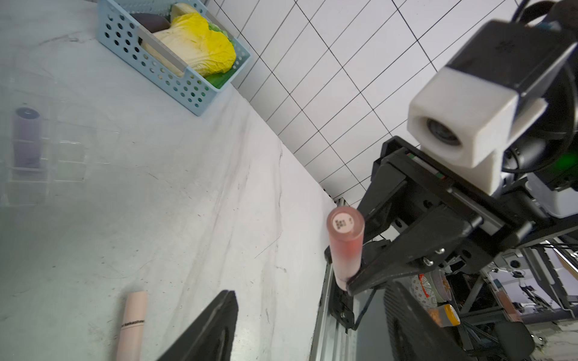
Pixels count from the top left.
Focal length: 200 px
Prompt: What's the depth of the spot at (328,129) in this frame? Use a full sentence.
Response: Looking through the camera, the spot at (328,129) is about 0.672 m away.

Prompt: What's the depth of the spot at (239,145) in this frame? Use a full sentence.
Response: Looking through the camera, the spot at (239,145) is about 0.477 m away.

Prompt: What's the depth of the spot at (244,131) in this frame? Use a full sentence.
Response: Looking through the camera, the spot at (244,131) is about 0.521 m away.

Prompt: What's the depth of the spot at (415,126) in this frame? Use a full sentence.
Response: Looking through the camera, the spot at (415,126) is about 0.100 m away.

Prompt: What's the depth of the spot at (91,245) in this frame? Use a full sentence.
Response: Looking through the camera, the spot at (91,245) is about 0.218 m away.

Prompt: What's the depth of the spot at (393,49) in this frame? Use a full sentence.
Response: Looking through the camera, the spot at (393,49) is about 0.532 m away.

